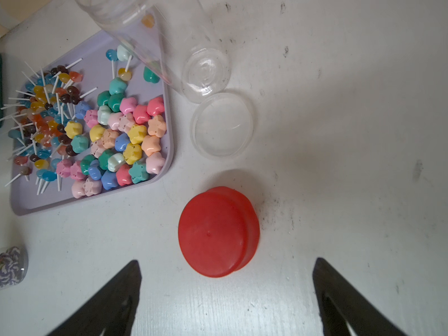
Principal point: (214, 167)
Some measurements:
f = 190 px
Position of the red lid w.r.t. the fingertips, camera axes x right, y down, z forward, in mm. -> -4, 1, 60
